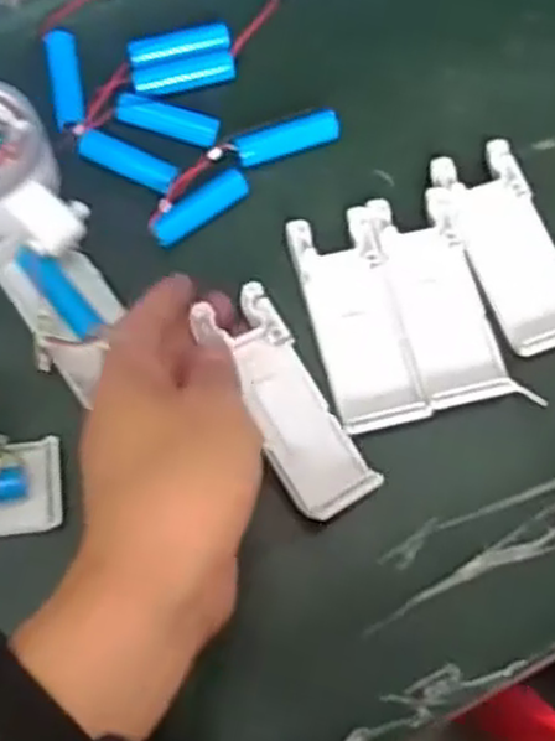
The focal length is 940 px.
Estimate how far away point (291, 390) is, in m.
0.396
